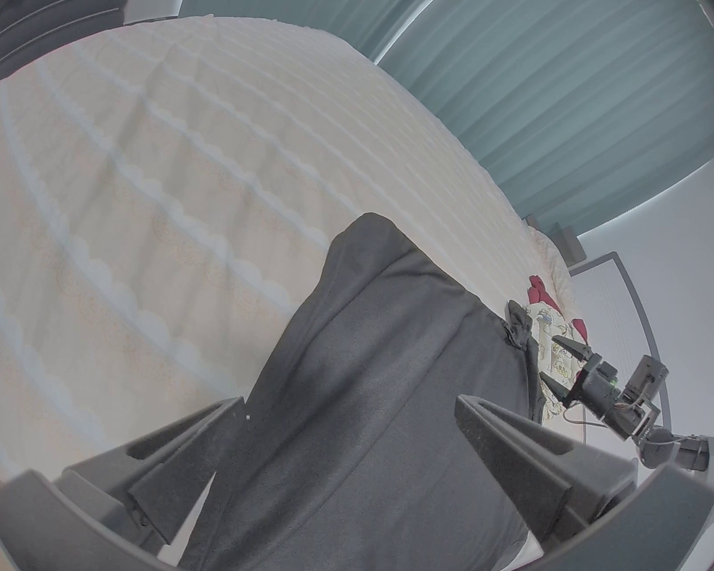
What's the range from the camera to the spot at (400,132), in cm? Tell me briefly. From where the picture was taken, the spot at (400,132) is about 50.3 centimeters away.
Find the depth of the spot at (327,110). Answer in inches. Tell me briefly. The spot at (327,110) lies at roughly 13.6 inches from the camera.
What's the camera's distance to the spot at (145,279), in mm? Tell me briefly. The spot at (145,279) sits 122 millimeters from the camera.
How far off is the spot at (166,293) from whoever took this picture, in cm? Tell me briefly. Seen from the camera, the spot at (166,293) lies at a depth of 12.8 centimeters.
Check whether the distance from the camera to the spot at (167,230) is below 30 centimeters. Yes
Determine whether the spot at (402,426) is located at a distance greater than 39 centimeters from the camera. No
